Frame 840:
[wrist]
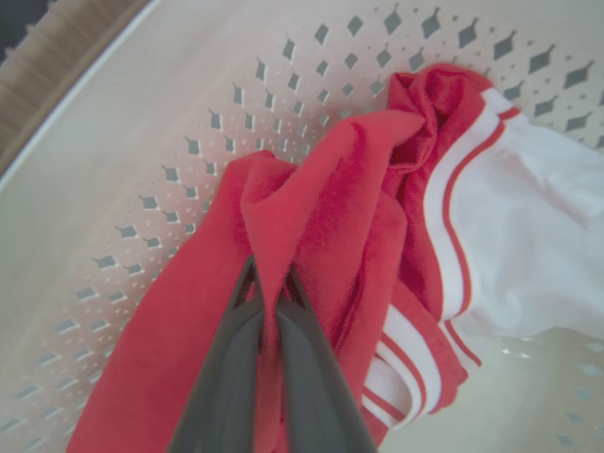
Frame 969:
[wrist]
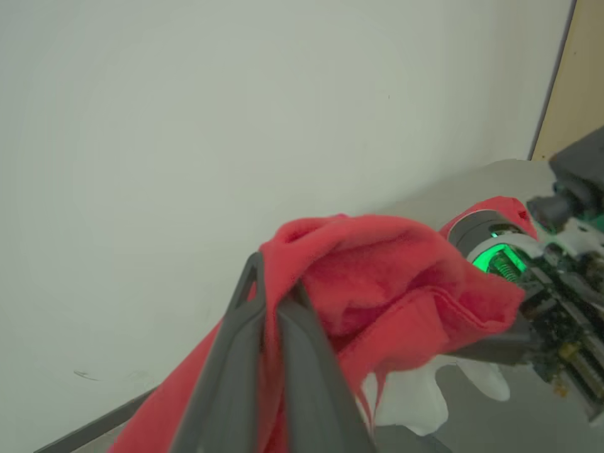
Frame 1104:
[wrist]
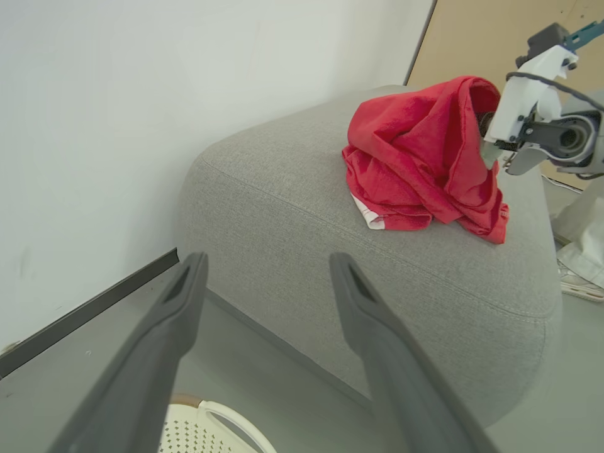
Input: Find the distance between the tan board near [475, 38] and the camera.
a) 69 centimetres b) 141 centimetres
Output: b
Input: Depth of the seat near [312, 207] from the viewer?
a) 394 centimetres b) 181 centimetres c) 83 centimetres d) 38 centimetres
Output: d
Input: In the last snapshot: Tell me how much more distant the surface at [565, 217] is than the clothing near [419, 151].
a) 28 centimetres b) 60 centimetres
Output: b
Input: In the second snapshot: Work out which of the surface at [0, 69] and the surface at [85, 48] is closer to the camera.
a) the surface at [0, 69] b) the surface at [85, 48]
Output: a
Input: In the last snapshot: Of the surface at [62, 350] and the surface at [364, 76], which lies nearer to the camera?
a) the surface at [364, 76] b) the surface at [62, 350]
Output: b
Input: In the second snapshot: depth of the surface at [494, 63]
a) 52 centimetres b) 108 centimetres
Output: b
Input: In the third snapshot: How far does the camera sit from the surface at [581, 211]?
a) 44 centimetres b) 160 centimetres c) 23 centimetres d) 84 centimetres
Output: d
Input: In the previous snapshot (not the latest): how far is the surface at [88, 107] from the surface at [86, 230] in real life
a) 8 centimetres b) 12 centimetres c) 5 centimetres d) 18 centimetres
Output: d
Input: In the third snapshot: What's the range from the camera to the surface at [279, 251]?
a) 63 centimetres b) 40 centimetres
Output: b
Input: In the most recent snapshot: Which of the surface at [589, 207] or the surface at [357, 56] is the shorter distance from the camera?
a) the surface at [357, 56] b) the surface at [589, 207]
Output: b
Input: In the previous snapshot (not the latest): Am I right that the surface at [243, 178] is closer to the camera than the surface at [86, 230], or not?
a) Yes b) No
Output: b
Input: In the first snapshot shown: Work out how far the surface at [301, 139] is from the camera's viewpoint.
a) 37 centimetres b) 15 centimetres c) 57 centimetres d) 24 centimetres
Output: b
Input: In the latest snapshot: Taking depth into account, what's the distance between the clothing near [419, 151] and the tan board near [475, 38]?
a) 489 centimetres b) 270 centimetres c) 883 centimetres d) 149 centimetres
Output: d
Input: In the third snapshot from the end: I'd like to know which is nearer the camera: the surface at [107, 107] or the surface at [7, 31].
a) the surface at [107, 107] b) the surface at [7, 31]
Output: a
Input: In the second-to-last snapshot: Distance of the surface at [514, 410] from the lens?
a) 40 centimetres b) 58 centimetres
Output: a
